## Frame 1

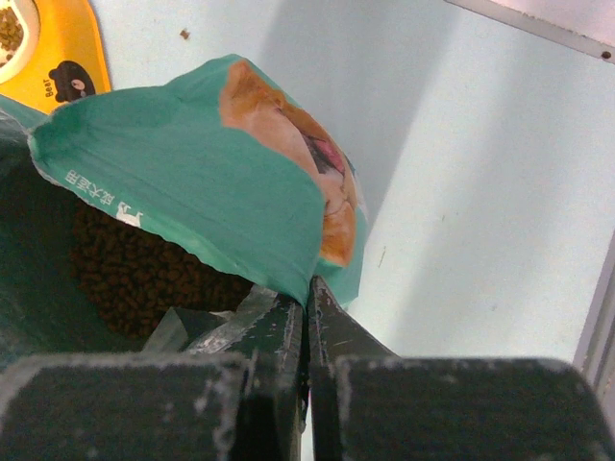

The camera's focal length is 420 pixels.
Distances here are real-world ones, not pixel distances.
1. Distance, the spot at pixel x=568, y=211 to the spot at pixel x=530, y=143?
9.1 centimetres
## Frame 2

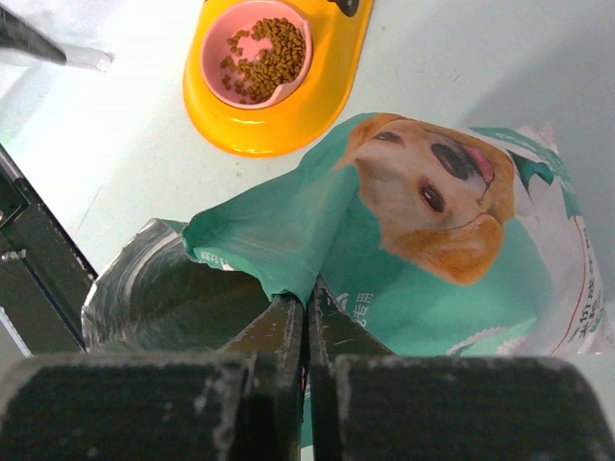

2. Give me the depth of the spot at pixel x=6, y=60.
57.3 centimetres
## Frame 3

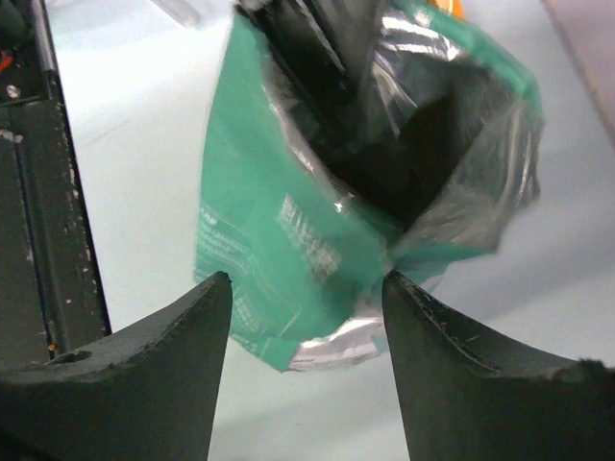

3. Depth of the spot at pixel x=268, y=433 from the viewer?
45.6 centimetres
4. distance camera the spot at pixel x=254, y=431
45.5 centimetres
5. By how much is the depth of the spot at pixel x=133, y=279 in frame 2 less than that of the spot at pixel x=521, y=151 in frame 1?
31.1 centimetres
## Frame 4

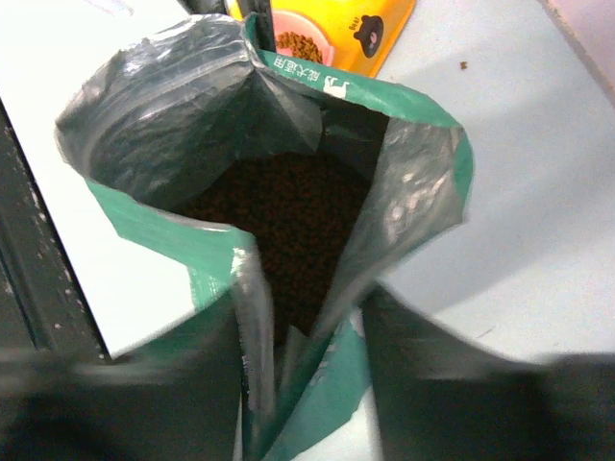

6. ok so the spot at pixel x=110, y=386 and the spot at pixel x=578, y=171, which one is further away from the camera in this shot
the spot at pixel x=578, y=171
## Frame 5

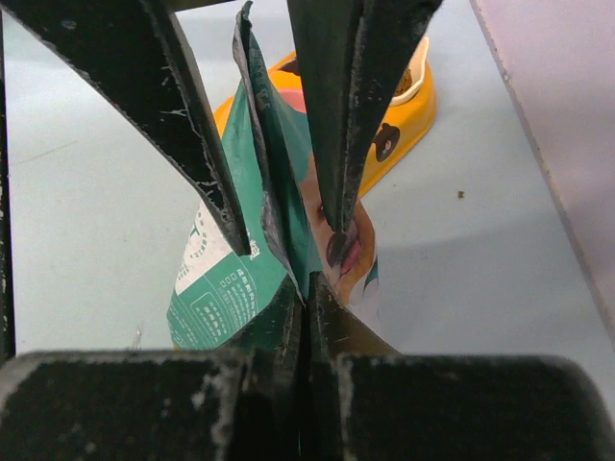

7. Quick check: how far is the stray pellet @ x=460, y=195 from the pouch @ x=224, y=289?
45.4 centimetres
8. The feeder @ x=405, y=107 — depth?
54.9 centimetres
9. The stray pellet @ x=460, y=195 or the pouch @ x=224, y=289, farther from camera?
the stray pellet
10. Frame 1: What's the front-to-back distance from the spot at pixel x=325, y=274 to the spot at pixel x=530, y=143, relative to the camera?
34.6 centimetres
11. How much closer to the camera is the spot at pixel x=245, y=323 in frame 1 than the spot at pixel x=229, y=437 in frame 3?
35.3 centimetres
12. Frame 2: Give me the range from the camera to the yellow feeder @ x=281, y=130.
46.5 centimetres
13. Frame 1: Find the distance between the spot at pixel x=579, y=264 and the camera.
47.7 centimetres
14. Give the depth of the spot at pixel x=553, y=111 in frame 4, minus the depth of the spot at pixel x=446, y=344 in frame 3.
46.1 centimetres
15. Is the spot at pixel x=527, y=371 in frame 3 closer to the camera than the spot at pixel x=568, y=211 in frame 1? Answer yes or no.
yes
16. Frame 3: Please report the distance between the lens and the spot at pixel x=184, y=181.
51.6 centimetres
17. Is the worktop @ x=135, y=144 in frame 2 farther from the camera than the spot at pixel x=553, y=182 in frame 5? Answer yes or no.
no
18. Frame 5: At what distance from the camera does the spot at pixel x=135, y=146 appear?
49.7 centimetres
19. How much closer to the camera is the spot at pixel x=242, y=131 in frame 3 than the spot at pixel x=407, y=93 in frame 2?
28.9 centimetres
